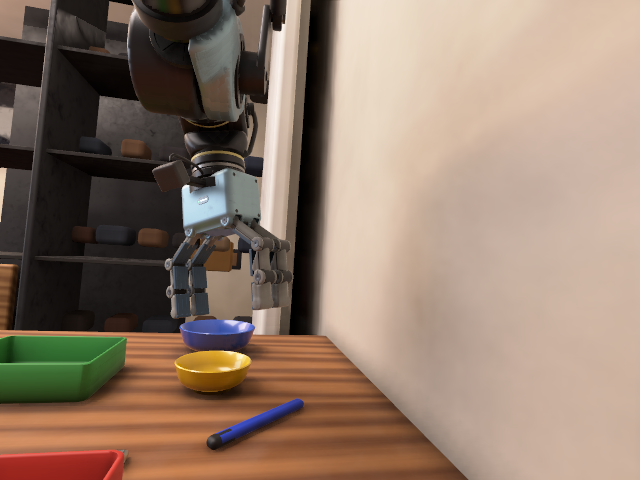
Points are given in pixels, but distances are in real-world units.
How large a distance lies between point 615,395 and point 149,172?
1615 mm

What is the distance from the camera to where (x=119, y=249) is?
182.8 centimetres

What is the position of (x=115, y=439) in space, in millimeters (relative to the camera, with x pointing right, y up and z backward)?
(-194, -189, -331)

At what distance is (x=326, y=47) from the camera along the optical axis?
111.4cm

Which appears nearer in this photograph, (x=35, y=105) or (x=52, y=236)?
(x=52, y=236)

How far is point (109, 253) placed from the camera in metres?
1.82

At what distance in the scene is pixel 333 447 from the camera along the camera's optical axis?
1.117 ft

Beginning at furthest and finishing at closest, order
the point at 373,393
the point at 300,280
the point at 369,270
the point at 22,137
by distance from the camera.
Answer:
the point at 22,137 → the point at 300,280 → the point at 369,270 → the point at 373,393

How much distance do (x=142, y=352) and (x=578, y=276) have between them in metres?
0.65

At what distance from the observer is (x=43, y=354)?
1.685 ft

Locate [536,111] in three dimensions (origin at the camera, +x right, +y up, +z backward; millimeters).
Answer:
(159, 94, -257)

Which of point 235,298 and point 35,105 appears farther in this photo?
point 235,298

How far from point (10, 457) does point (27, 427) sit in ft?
0.52

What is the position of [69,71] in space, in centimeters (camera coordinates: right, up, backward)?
(-99.0, 66.6, -138.3)

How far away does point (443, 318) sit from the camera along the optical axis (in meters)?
0.36

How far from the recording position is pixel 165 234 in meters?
1.61

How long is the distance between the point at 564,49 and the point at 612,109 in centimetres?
6.4

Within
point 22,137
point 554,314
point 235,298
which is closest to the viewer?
point 554,314

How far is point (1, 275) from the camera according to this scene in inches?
66.27

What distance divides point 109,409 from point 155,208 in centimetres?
165.5

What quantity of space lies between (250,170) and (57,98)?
2.521 feet

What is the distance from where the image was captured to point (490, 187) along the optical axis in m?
0.30

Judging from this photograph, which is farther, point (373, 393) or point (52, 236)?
point (52, 236)
